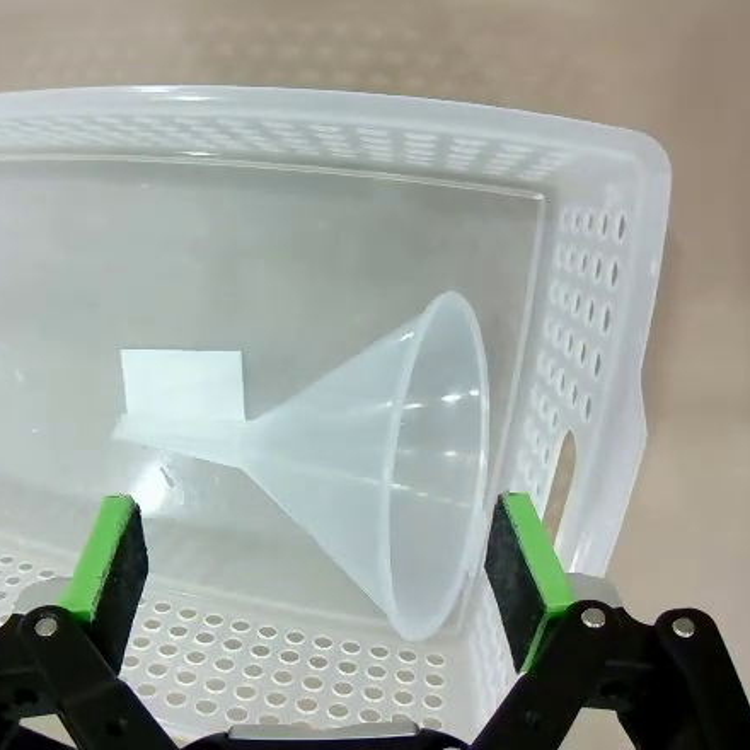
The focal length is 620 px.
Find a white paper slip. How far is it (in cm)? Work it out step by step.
Pixel: (183, 389)
Edge pixels: (183, 351), (183, 420)
Size in the image = 420 - 351 = 69 px
True size ≈ 2.8 cm
Depth = focal length · true size / size in the image = 620 · 2.8 / 69 = 25.2 cm
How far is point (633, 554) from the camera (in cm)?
22.0
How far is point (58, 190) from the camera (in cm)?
23.3
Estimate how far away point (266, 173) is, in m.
0.22
